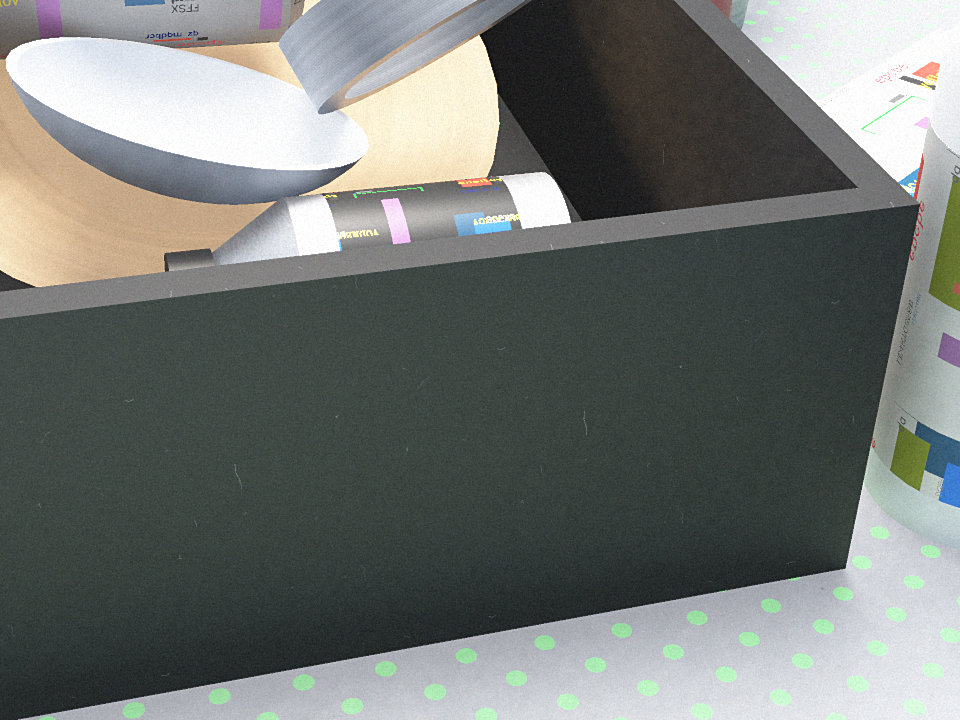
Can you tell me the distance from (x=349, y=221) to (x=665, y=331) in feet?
0.360

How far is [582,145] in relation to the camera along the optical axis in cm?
60.0

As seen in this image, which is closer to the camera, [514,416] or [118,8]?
[514,416]

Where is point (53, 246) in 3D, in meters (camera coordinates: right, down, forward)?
(-0.138, -0.037, 0.508)

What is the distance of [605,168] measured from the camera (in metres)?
0.578

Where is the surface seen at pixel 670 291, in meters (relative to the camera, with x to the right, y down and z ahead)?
(0.046, -0.017, 0.380)

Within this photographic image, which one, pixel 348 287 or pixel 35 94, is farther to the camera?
pixel 35 94

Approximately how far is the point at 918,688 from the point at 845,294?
10.8cm

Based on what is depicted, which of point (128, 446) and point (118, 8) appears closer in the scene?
point (128, 446)

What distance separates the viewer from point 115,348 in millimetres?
347

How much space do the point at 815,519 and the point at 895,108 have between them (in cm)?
32.6

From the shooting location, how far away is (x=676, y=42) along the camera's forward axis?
1.624 feet

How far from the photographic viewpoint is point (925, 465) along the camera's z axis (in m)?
0.455

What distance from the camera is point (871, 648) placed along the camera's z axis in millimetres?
428

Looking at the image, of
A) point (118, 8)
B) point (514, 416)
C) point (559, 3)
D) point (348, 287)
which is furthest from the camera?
point (559, 3)

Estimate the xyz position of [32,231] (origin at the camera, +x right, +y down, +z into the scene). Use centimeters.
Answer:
(-14.5, -4.2, 51.0)

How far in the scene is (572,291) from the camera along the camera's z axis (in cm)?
37.3

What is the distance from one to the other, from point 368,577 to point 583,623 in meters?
0.066

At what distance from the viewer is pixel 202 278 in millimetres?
351

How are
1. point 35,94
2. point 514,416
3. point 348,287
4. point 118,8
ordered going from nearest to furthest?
point 348,287
point 514,416
point 35,94
point 118,8

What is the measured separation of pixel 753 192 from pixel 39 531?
0.722 feet

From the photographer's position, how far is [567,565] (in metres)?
0.423

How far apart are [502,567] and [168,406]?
0.348ft
